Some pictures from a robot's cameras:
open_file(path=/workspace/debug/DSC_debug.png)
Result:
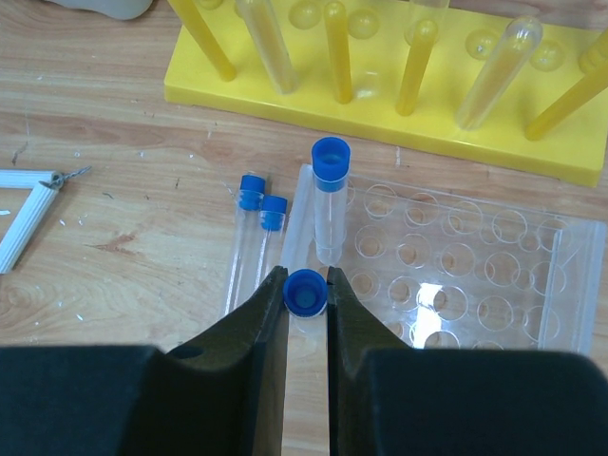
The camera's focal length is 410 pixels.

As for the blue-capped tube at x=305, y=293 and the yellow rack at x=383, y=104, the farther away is the yellow rack.
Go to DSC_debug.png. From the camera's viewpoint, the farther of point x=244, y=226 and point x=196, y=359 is point x=244, y=226.
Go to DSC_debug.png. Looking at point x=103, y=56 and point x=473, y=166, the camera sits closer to point x=473, y=166.
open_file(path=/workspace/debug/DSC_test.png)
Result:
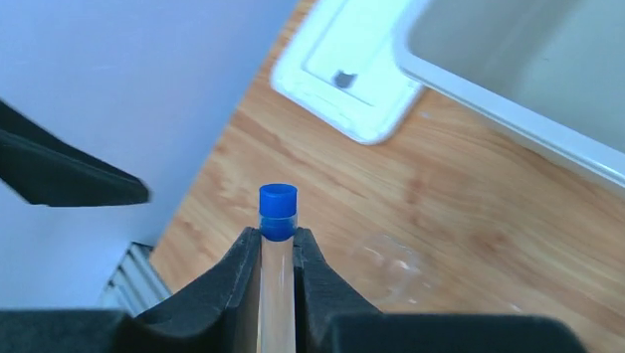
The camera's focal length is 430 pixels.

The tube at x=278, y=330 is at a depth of 15 cm.
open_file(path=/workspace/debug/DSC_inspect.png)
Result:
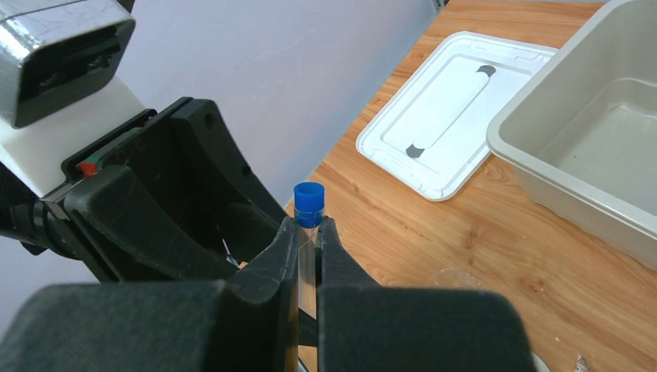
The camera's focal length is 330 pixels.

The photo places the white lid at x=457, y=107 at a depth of 55 cm.
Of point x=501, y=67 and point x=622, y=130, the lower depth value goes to point x=622, y=130.
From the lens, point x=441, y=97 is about 58 cm away.
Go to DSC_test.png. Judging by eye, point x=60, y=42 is 49 cm from the camera.
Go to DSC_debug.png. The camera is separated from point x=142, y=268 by 23 cm.
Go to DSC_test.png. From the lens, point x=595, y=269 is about 32 cm away.
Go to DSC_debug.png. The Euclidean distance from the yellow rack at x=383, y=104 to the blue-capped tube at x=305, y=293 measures 12 cm.
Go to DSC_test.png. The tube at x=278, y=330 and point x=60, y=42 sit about 50 cm from each other.
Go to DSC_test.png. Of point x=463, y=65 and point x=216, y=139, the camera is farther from point x=216, y=139.
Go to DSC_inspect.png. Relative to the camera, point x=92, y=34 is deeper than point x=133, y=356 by 8 cm.
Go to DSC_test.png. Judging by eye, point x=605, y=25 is 37 cm from the camera.
